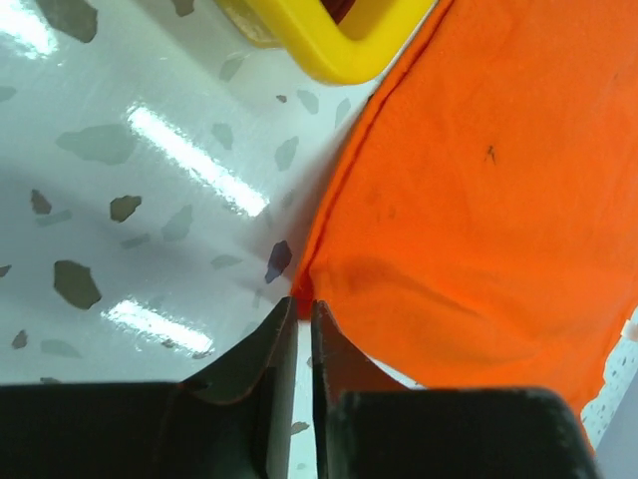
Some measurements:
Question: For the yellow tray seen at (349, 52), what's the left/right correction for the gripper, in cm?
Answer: 1.5 to the right

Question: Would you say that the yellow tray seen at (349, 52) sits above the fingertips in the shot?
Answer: yep

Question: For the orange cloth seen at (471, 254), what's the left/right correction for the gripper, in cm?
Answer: 11.3 to the right

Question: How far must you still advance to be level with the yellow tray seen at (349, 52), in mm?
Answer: 34

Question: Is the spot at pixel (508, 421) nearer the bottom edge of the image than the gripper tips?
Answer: yep

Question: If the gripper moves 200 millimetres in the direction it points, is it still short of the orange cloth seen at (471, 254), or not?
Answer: nope

